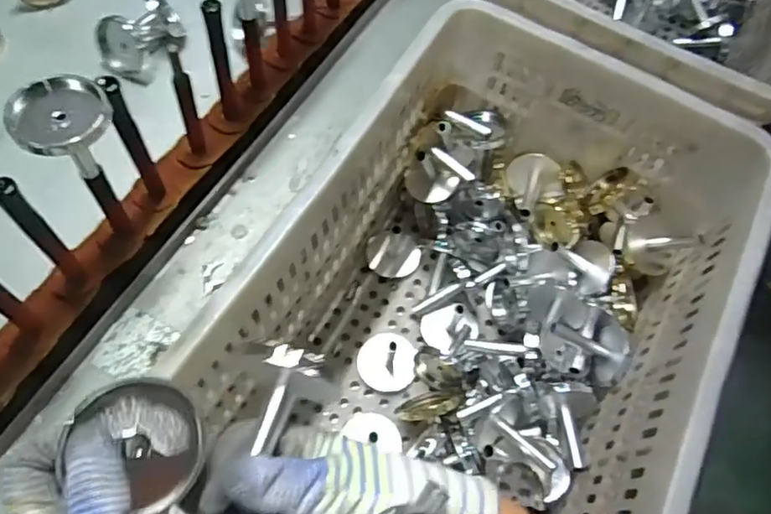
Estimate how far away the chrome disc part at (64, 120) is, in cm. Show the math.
Edges: (3, 122), (111, 122)
Actual span ≈ 8.0 cm
Apparent span = 111 − 3 = 108 px
Focal length ≈ 600 px
Distance = focal length × actual span ÷ apparent span = 600 × 8.0 ÷ 108 = 44.4 cm
